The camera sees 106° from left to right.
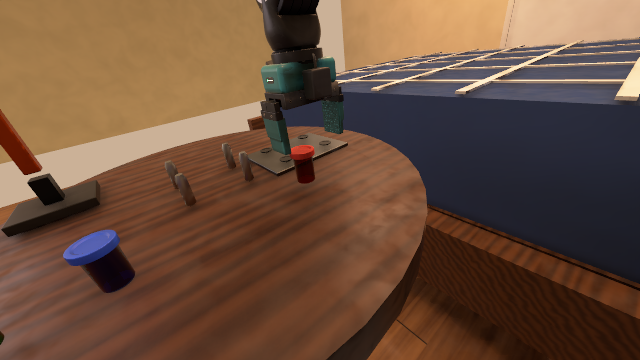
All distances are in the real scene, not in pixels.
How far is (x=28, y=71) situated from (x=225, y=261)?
6.047 meters

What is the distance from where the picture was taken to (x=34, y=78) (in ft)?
12.853

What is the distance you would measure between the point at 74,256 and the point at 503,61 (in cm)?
173.1

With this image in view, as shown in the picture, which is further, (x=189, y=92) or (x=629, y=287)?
(x=189, y=92)

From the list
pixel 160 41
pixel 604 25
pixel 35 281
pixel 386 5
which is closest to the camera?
pixel 35 281

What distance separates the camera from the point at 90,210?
16.15 inches

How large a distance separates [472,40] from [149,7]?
215.54 inches

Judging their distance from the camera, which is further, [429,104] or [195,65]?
[195,65]

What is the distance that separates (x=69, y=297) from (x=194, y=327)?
15.7cm

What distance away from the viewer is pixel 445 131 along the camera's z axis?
2.555ft

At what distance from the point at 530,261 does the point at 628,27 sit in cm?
274.1

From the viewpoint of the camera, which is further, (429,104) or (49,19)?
(49,19)

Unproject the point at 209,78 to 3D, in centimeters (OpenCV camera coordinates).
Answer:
(-250.4, -230.0, 551.7)

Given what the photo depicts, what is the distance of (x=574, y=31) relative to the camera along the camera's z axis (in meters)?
2.188

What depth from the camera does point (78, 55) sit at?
414.8 centimetres

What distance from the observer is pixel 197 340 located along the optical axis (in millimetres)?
193

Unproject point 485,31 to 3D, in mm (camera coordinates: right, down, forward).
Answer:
(1851, -1661, 2724)

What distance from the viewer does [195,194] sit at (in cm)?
41.5

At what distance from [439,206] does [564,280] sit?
374 millimetres

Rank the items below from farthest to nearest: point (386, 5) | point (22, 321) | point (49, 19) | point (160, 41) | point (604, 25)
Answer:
point (160, 41) > point (49, 19) > point (386, 5) > point (604, 25) > point (22, 321)

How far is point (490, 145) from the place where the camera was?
69.6 centimetres

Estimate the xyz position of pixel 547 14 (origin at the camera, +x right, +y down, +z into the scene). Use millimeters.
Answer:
(2123, -1544, 2272)

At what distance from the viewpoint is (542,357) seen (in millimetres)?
814
